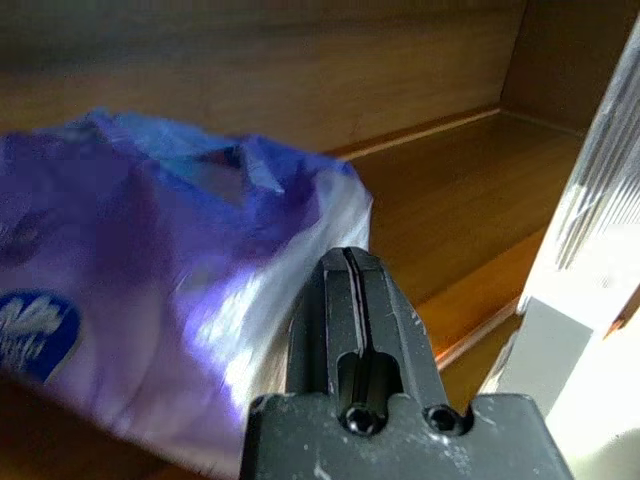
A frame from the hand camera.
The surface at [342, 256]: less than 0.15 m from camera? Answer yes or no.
Yes.
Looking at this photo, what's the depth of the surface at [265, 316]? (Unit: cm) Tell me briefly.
The camera is separated from the surface at [265, 316] by 8.7 cm.
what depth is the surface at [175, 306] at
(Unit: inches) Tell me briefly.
The range from the camera to the surface at [175, 306] is 3.2 in.
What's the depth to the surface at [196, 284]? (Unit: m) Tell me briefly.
Along the camera's viewing axis, the surface at [196, 284] is 0.083 m out.
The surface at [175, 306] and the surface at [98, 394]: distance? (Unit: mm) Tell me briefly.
Measured in 3D, the distance from the surface at [175, 306] to the surface at [98, 394] is 27 mm.
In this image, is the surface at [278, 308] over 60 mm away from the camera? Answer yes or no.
Yes.
